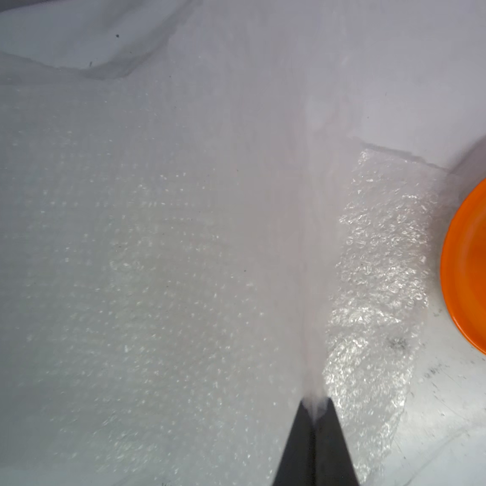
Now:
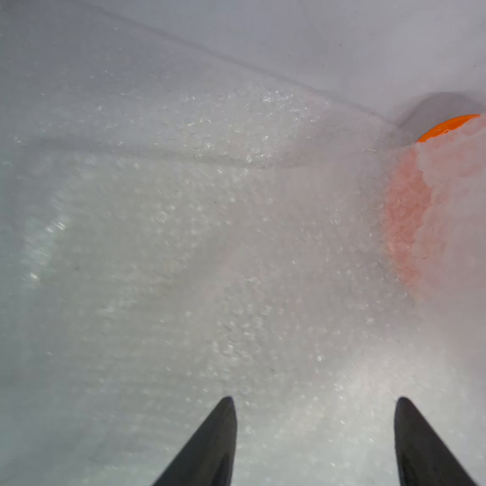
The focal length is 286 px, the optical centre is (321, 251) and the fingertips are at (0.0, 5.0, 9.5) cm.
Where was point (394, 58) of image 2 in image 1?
[444, 103]
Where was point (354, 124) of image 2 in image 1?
[399, 176]
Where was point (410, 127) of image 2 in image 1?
[462, 171]
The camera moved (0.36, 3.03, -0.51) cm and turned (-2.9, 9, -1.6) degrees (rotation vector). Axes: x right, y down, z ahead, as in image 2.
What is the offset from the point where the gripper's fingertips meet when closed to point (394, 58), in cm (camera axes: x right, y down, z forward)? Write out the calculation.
Match in image 1: (444, 103)
Lens distortion: small, but non-square pixels can throw off triangulation
Estimated depth: about 24.0 cm
Right of the camera: about 6.1 cm
Down from the camera: about -15.1 cm
Offset = (right, down, depth) - fingertips = (6.1, -15.1, 24.0) - (0.0, 5.0, 9.5) = (6.1, -20.1, 14.5) cm
Between the fingers? no
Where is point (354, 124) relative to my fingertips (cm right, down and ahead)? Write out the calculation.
Match in image 1: (399, 176)
Lens distortion: small, but non-square pixels can throw off triangulation
Estimated depth: about 24.3 cm
Right of the camera: about 2.8 cm
Down from the camera: about -10.1 cm
Offset = (right, down, depth) - fingertips = (2.8, -10.1, 24.3) - (0.0, 5.0, 9.5) = (2.8, -15.1, 14.8) cm
Between the fingers? no
